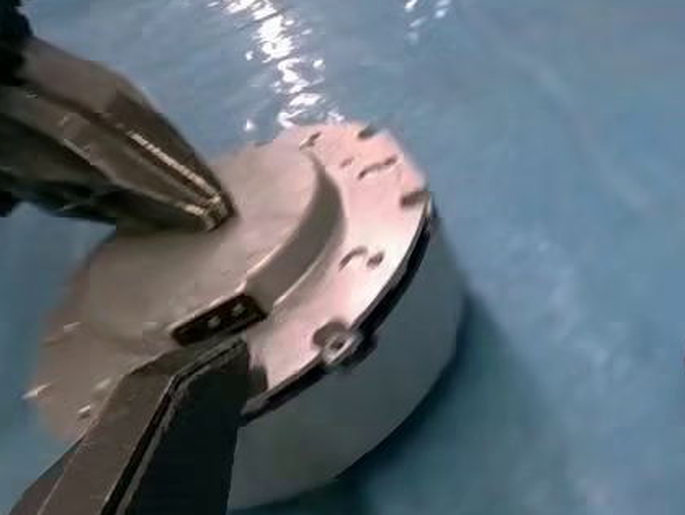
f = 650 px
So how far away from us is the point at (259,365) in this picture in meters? about 0.110 metres
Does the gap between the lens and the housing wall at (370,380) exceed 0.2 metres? no
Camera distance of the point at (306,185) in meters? about 0.131 metres
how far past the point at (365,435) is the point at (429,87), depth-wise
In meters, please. about 0.121 metres
